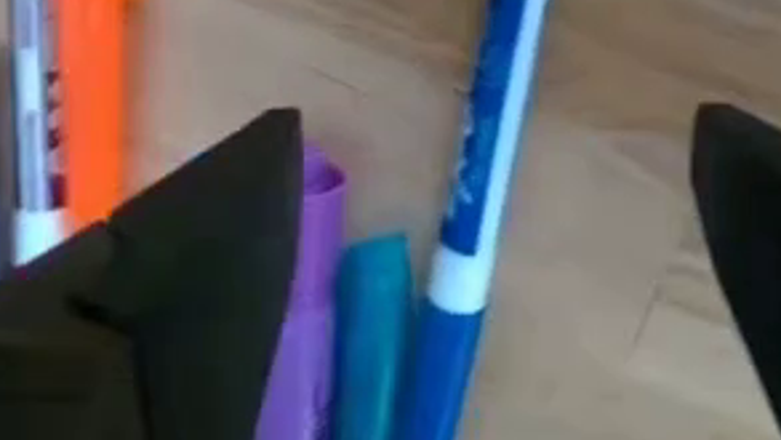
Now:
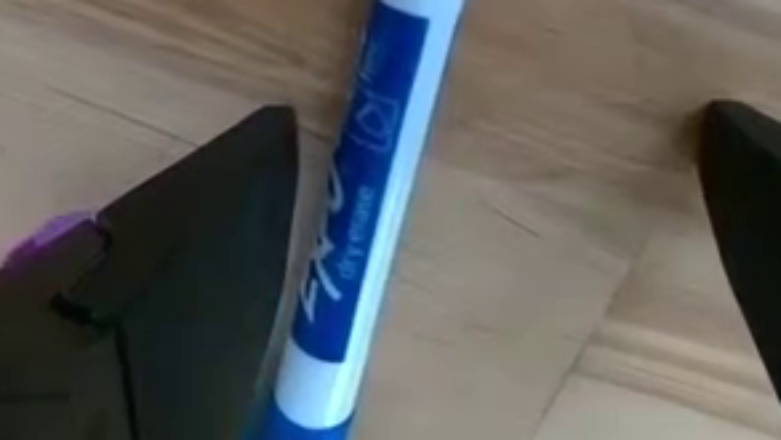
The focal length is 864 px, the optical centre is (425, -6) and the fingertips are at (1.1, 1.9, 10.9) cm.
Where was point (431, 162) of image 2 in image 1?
[535, 106]
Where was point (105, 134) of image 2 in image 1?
[312, 88]
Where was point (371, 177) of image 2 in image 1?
[491, 108]
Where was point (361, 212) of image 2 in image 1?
[484, 135]
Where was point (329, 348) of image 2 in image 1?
[466, 242]
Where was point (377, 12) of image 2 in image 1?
out of view
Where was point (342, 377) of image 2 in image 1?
[476, 271]
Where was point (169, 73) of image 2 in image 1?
[358, 45]
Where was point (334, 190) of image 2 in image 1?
[466, 120]
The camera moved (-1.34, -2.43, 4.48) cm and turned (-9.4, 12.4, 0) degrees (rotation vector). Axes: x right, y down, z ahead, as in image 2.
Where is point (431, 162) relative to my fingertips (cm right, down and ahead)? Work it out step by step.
In image 1: (535, 106)
Lens distortion: small
Corrected for the turn = (535, 106) rotated by (9.4, -12.4, 0) degrees = (347, -37)
Parallax in y = -37 - 162 = -199 px
Pixels from centre = -37 - (-6) = -31 px
Depth = (focal length * move down - pixels from centre * move ahead) / parallax = (864 * (-2.43) - (-31) * 4.48) / (-199) = (-2099.52 - (-138.88)) / (-199) = -1960.64 / (-199) = 9.9 cm
Right of the camera = (x - centre x) * depth / focal length = (431 - 425) * 9.9 / 864 = 0.1 cm
Down from the camera = (y - centre y) * depth / focal length = (162 - (-6)) * 9.9 / 864 = 1.9 cm
Offset = (right, down, depth) - fingertips = (0.1, 1.9, 9.9) - (1.1, 1.9, 10.9) = (-1.0, 0.0, -1.0) cm
If I closed now, would that point be between the fingertips? yes
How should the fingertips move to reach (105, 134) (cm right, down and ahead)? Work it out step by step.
In image 1: (312, 88)
Lens distortion: small
Corrected for the turn = (312, 88) rotated by (9.4, -12.4, 0) degrees = (114, -54)
Parallax in y = -54 - 134 = -188 px
Pixels from centre = -54 - (-6) = -48 px
Depth = (focal length * move down - pixels from centre * move ahead) / parallax = (864 * (-2.43) - (-48) * 4.48) / (-188) = (-2099.52 - (-215.04)) / (-188) = -1884.48 / (-188) = 10.0 cm
Right of the camera = (x - centre x) * depth / focal length = (105 - 425) * 10.0 / 864 = -3.7 cm
Down from the camera = (y - centre y) * depth / focal length = (134 - (-6)) * 10.0 / 864 = 1.6 cm
Offset = (right, down, depth) - fingertips = (-3.7, 1.6, 10.0) - (1.1, 1.9, 10.9) = (-4.8, -0.3, -0.9) cm
If I closed now, would that point be between the fingertips? maybe
